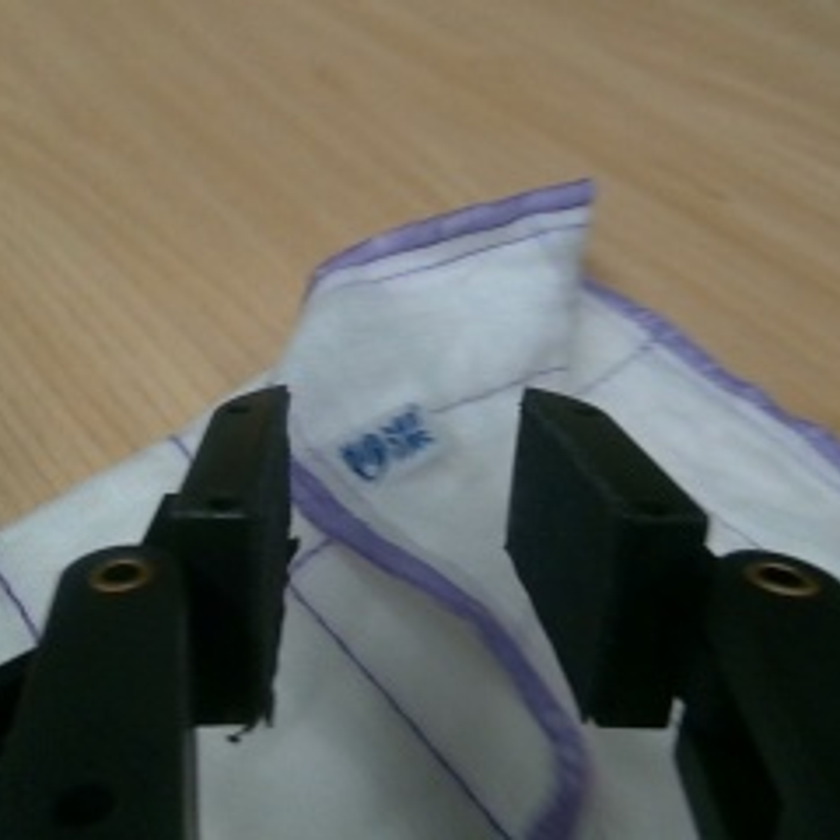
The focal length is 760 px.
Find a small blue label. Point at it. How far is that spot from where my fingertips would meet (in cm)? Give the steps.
Where the fingertips would meet: at (387, 478), depth ~ 11.2 cm
Small blue label: at (404, 439), depth ~ 18.3 cm
Ahead = object depth - fingertip depth = 18.3 - 11.2 = 7.1 cm
Right of the fingertips ~ 1.0 cm
Down from the fingertips ~ -0.4 cm
Distance = sqrt(ahead**2 + right**2 + down**2) = sqrt(7.1**2 + 1.0**2 + (-0.4)**2) = 7.2 cm
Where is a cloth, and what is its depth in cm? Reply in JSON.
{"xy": [425, 743], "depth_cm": 14.6}
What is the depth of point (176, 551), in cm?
7.6
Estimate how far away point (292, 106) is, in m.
0.276
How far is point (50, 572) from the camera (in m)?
0.162
